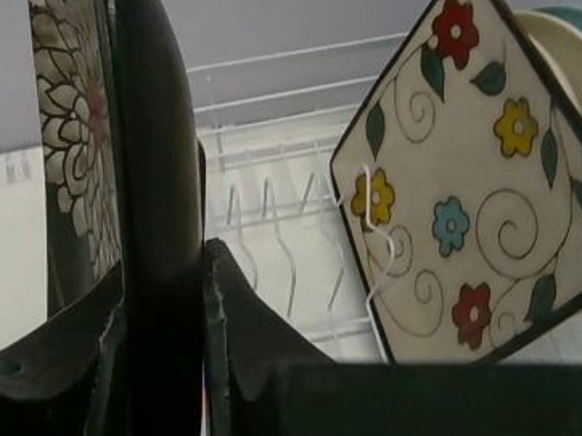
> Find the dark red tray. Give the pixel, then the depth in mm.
I can't tell, because I don't see any dark red tray.
> Give the pixel coordinates of the flowered cream plate.
x=479, y=177
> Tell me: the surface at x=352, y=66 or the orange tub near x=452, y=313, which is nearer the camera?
I can't answer that: there isn't an orange tub in the photo.
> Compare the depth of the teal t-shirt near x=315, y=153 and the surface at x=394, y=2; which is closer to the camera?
I can't find the teal t-shirt in this picture.
> Need to know the nearer one: the surface at x=545, y=435 or the surface at x=127, y=84.
The surface at x=545, y=435 sits closer.
